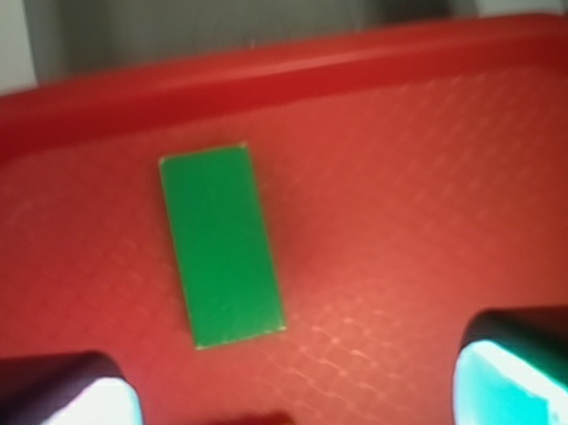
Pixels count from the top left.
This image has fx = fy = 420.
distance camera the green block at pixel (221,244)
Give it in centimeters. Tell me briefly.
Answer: Along the camera's viewing axis, the green block at pixel (221,244) is 13.4 centimeters out.
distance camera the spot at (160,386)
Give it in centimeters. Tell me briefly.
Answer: Along the camera's viewing axis, the spot at (160,386) is 13.9 centimeters out.
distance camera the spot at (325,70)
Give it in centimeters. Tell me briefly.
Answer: Along the camera's viewing axis, the spot at (325,70) is 14.3 centimeters out.
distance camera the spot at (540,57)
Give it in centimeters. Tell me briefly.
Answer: Along the camera's viewing axis, the spot at (540,57) is 15.8 centimeters out.
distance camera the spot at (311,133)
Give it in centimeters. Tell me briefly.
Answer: Along the camera's viewing axis, the spot at (311,133) is 15.0 centimeters out.
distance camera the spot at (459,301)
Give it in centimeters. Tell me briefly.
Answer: Along the camera's viewing axis, the spot at (459,301) is 15.3 centimeters out.
